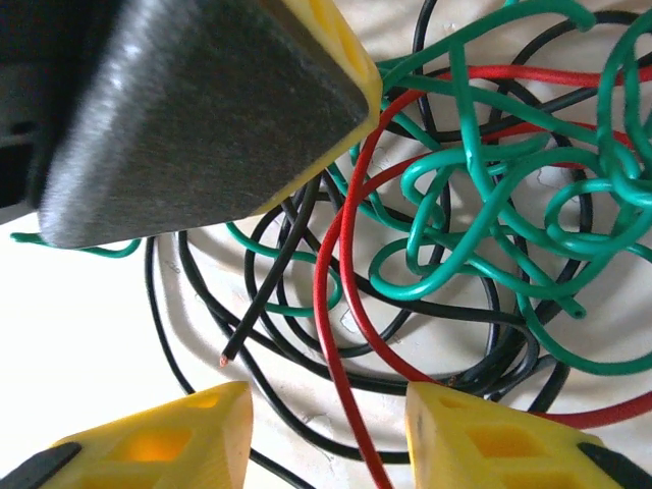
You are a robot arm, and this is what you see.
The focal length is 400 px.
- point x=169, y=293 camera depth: 15 centimeters
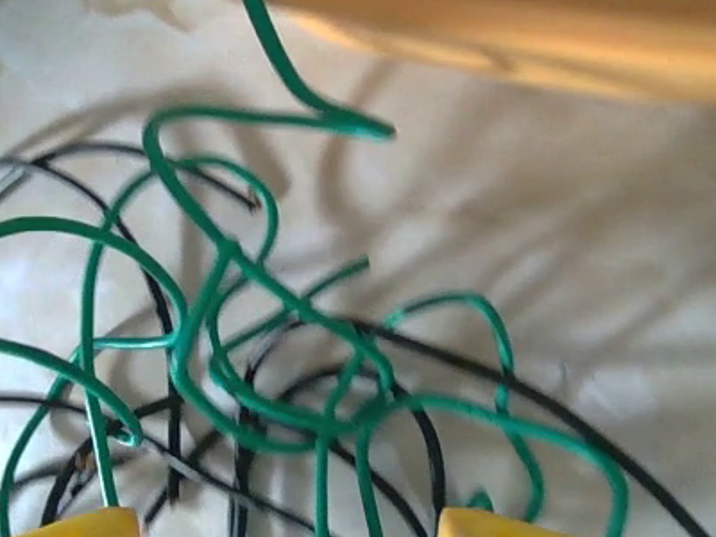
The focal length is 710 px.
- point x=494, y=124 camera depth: 17 centimeters
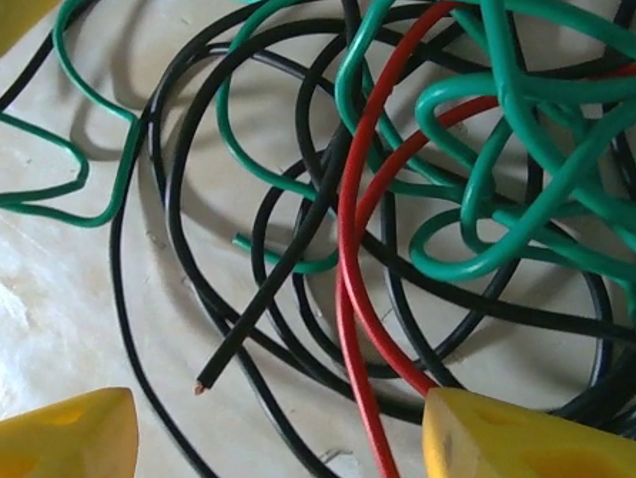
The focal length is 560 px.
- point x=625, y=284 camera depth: 12 centimeters
